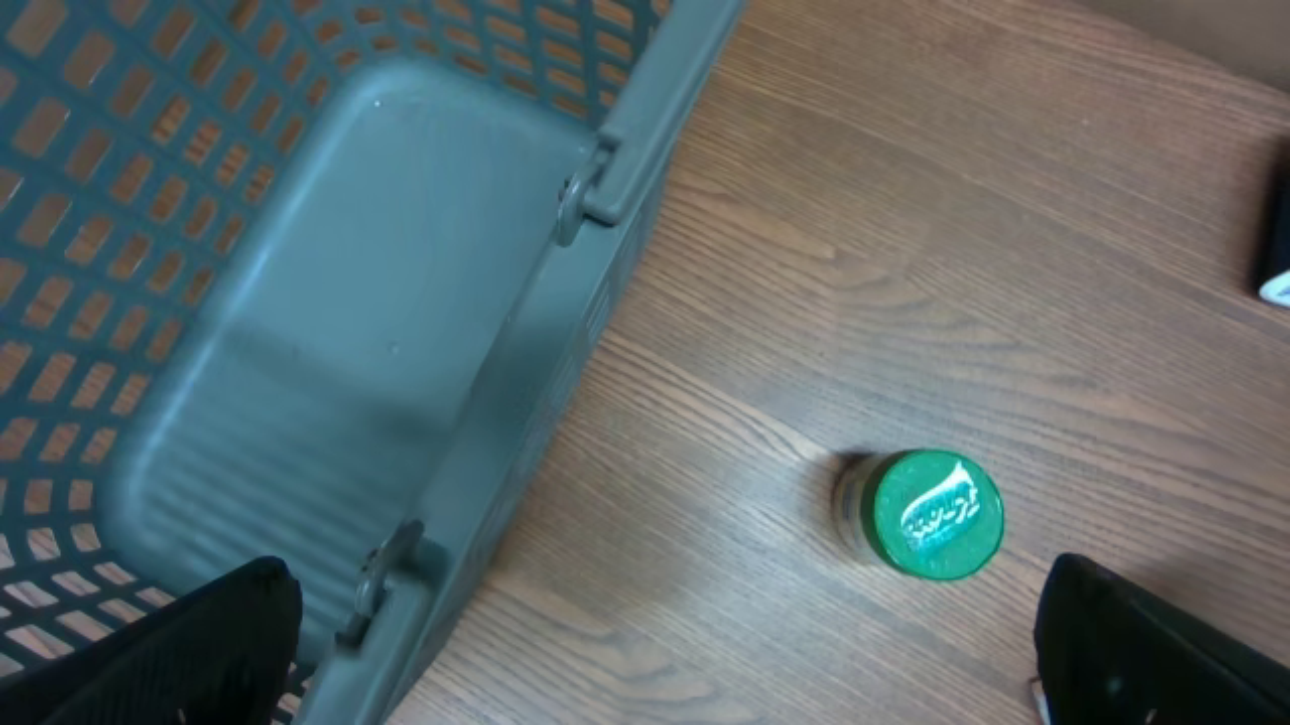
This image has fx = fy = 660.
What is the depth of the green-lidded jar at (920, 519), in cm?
32.5
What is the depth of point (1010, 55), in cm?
46.3
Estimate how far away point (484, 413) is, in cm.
14.8
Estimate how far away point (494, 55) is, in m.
0.411
